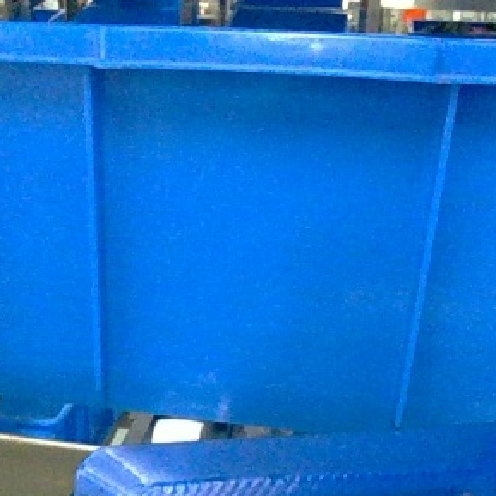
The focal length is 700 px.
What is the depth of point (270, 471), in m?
0.07
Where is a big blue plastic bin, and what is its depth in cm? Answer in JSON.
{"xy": [187, 289], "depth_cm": 29.4}
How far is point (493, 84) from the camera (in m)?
0.24
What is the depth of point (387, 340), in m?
0.29
